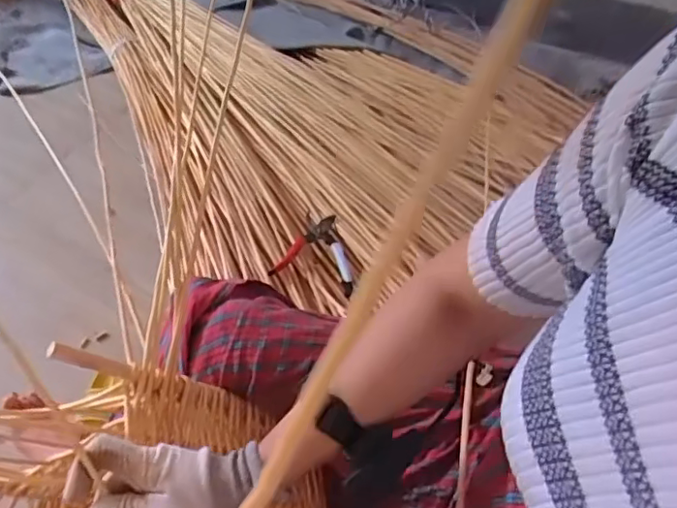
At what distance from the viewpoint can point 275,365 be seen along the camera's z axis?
610 mm

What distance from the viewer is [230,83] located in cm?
152.2

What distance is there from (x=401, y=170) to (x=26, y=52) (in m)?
1.395

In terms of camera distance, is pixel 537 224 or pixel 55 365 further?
pixel 55 365

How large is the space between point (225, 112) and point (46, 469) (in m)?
1.005

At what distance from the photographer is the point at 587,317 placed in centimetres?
29.0

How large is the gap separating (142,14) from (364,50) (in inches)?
29.33

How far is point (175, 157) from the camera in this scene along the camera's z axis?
143.4cm

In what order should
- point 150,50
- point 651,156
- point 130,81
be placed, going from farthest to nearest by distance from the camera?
point 150,50
point 130,81
point 651,156

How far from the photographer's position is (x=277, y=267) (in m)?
1.085

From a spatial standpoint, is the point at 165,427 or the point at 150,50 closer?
the point at 165,427

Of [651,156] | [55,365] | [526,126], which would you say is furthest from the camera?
[526,126]

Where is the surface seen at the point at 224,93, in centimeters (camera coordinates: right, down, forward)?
(-29.9, -41.9, 151.7)

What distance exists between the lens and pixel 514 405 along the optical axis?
0.319 m

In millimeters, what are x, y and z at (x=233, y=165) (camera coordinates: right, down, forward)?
(-247, -209, 1365)

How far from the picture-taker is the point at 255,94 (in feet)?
4.868

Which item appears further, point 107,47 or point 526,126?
point 107,47

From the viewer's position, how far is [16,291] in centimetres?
116.7

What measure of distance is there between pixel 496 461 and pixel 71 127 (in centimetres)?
152.9

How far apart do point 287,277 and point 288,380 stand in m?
0.476

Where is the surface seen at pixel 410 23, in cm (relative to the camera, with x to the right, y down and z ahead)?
(23.1, -74.4, 189.3)

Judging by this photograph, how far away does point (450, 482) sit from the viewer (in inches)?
22.28

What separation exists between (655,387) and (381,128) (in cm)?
122.4
